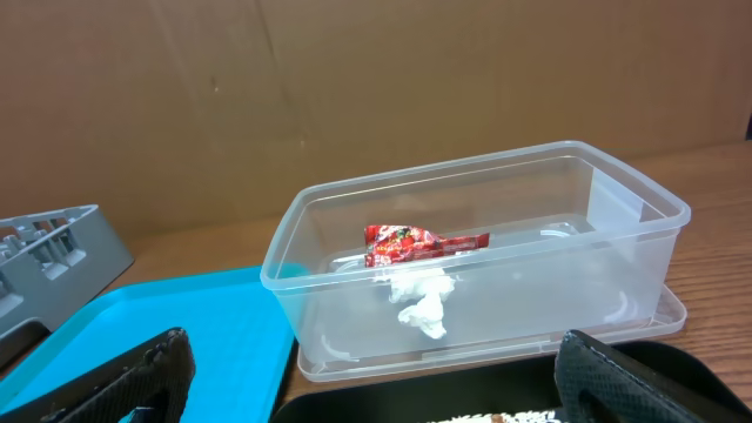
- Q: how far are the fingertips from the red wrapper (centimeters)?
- 31.9 centimetres
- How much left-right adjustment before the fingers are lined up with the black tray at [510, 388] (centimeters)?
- 9.1 centimetres right
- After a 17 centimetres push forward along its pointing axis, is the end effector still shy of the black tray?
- nope
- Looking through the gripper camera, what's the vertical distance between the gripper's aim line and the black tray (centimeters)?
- 14.1 centimetres down
